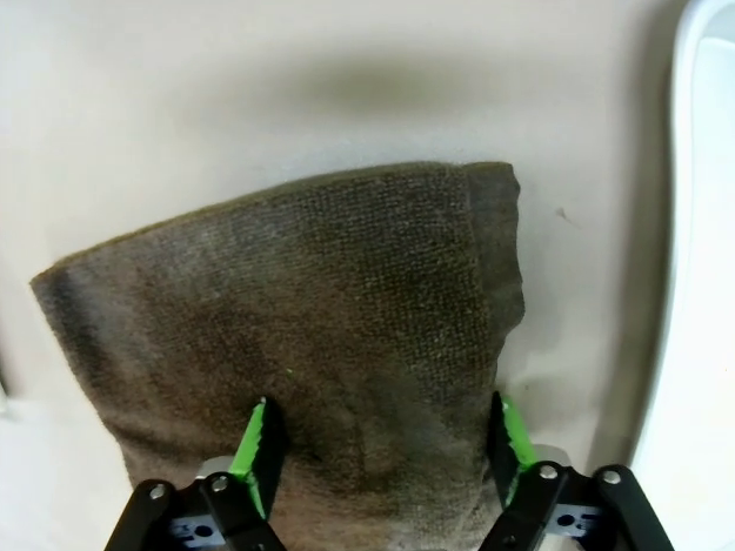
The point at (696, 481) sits 6.5 in from the camera.
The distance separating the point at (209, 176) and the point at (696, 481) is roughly 10.7 in.
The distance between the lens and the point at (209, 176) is 5.0 in.
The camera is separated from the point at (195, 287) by 5.1 in.
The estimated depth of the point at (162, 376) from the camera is 5.4 in.
